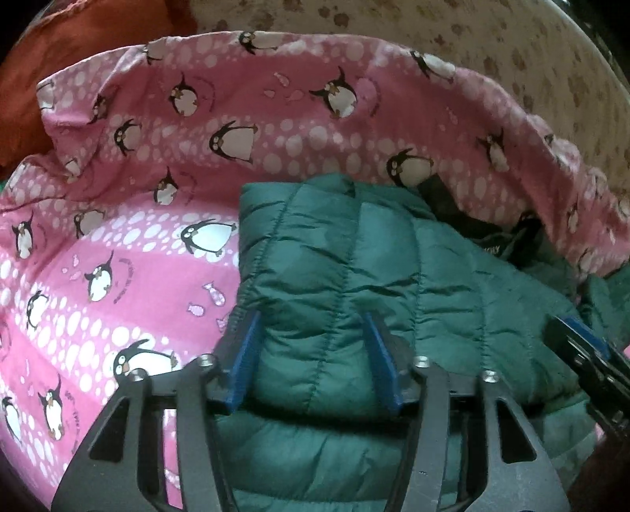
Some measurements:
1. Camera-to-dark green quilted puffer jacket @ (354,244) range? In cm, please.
15.1 centimeters
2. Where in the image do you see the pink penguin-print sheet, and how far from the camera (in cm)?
(158,256), 18.6 centimeters
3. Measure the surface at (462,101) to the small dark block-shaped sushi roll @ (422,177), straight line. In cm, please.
I can't tell, because I don't see any small dark block-shaped sushi roll.
